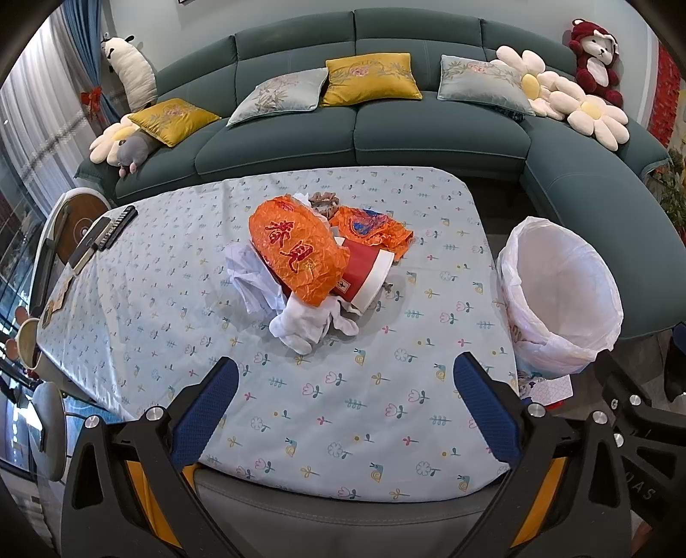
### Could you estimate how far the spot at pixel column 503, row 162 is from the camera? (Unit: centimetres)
81.9 cm

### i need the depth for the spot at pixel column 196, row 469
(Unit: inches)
9.3 in

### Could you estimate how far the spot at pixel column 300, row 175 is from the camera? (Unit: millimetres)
565 mm

